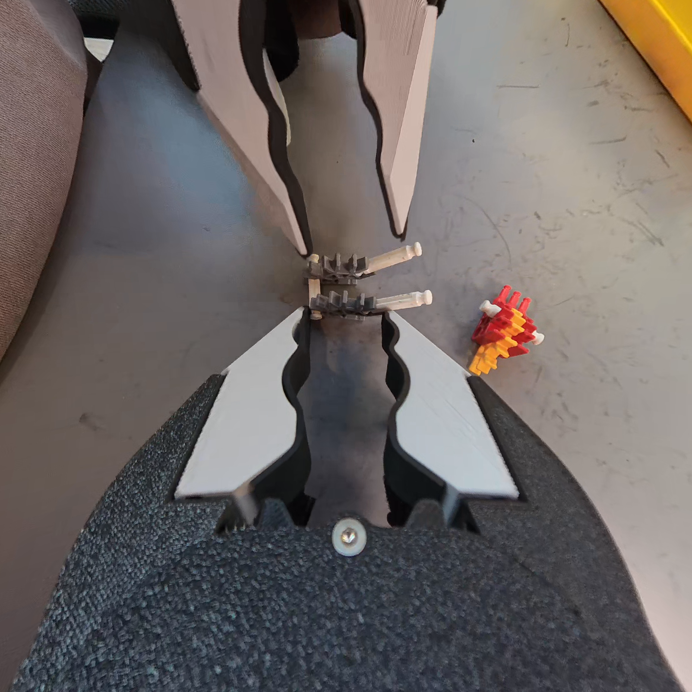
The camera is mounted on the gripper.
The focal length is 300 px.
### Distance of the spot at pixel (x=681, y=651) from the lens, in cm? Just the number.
14.1

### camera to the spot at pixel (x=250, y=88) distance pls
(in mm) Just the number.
99

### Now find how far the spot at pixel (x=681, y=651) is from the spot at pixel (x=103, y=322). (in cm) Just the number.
31.7

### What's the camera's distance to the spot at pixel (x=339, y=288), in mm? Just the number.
160

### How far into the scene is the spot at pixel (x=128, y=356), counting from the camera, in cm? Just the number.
14.5

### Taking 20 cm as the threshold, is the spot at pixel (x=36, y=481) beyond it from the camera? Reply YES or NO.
NO

